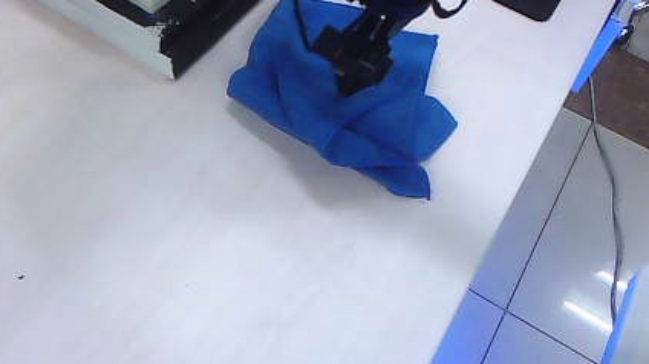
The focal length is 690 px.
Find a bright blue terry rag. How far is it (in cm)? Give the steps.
Position in the image: (383, 129)
Opposite edges: (255, 38), (452, 132)
Size in pixels = sqrt((452 - 255)^2 + (132 - 38)^2) = 218 px
True size ≈ 20.4 cm
Distance from the camera = focal length * true size / size in pixels = 690 * 20.4 / 218 = 64.6 cm
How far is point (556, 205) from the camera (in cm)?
158.1
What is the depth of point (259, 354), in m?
0.513
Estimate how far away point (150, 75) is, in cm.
65.7
